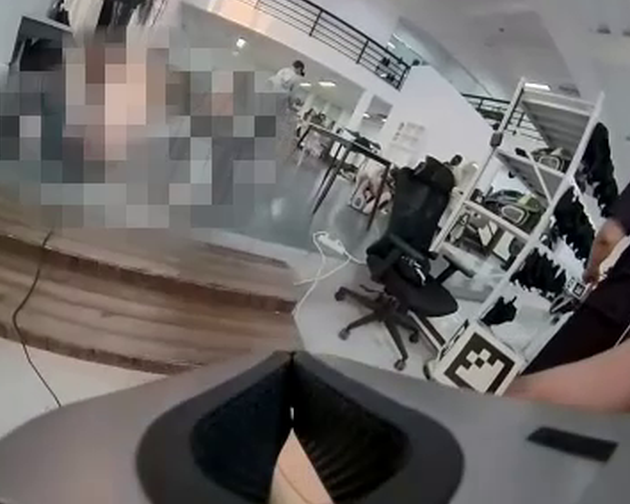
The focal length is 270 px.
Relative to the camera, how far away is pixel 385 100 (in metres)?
6.263

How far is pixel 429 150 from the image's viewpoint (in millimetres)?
5212

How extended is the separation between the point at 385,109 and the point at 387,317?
6.427 metres

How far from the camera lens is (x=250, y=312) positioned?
1236 mm

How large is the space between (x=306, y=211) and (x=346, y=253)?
2.135ft

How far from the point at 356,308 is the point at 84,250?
165.1cm

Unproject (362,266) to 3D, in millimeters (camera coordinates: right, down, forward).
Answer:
(326, 100, 1857)

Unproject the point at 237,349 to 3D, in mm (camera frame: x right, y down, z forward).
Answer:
(-303, 399, 1029)

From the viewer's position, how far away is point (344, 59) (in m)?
5.433

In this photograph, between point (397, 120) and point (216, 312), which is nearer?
point (216, 312)

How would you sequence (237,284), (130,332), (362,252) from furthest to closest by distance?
1. (362,252)
2. (237,284)
3. (130,332)

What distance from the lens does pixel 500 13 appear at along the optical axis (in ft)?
11.427

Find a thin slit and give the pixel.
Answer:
[298,465]

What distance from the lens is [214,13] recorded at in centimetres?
406.8

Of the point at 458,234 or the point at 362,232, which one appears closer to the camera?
the point at 362,232

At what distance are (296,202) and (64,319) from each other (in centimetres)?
195.8

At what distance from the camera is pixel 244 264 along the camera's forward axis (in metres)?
1.378

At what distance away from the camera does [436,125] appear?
202.10 inches
